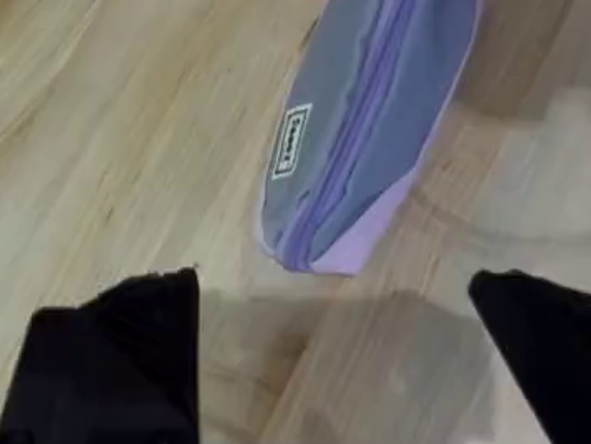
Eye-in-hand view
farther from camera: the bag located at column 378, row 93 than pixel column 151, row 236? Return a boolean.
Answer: False
